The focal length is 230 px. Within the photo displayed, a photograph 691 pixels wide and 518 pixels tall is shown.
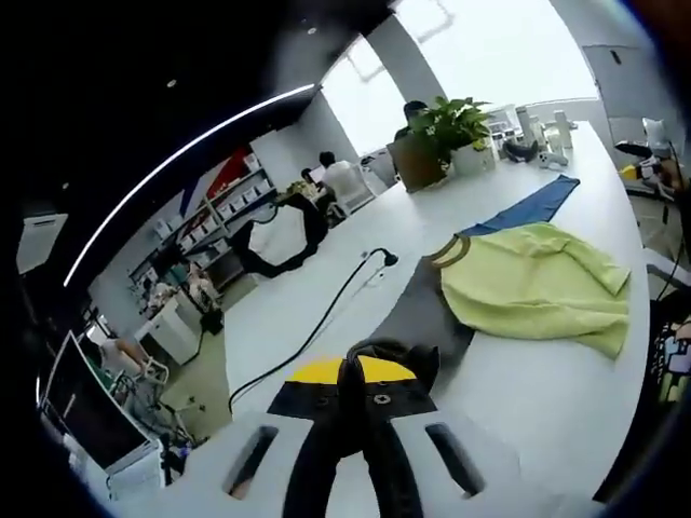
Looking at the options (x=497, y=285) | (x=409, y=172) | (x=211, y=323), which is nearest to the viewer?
(x=497, y=285)

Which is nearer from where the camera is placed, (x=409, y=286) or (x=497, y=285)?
(x=497, y=285)

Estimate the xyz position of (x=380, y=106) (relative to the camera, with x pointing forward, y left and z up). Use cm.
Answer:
(291.4, -41.8, 229.7)

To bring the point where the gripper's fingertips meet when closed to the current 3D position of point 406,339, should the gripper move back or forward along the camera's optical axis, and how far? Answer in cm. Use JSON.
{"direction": "forward", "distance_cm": 20.1}

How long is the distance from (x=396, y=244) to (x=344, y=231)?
38.7 centimetres

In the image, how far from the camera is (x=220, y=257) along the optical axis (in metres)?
4.327

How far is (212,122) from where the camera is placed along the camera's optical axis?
276.9cm

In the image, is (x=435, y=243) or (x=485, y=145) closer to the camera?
(x=435, y=243)

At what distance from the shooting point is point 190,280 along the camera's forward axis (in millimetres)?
3297

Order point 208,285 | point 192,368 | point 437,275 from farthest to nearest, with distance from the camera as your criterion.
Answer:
point 208,285 > point 192,368 > point 437,275

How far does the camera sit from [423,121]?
0.815 m

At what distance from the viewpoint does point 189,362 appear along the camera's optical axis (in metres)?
2.357

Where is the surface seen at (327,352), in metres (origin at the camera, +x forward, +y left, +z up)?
(0.414, 0.050, -0.188)

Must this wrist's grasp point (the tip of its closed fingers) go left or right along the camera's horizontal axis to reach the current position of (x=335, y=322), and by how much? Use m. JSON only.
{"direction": "left", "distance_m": 0.037}

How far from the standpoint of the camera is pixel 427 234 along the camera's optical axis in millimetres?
614

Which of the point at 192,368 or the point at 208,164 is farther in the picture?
the point at 208,164

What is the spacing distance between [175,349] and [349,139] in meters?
4.673

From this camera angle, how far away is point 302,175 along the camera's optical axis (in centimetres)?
380.7

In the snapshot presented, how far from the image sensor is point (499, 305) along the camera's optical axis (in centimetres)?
28.3

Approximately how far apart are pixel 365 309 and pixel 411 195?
2.205 ft

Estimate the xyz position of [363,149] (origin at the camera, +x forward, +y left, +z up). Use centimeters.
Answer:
(393.0, -18.8, 200.4)

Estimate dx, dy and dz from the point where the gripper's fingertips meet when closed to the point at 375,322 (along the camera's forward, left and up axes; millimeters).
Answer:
(302, -45, -77)

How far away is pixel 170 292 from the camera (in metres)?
3.002

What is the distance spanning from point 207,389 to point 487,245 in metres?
2.560

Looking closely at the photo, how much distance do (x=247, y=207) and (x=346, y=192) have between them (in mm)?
2764

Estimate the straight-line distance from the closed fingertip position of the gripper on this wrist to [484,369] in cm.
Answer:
22.8

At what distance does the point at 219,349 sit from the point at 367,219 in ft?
8.230
